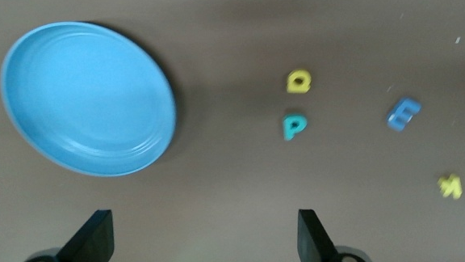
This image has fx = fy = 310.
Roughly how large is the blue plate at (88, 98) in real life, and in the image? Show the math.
True size: about 19.7 cm
Edges: (5, 57), (170, 139)
Size in the image = sqrt((170 - 5)^2 + (139 - 57)^2) = 184 px
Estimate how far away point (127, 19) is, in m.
0.334
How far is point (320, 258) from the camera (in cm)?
11.4
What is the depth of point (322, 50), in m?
0.340
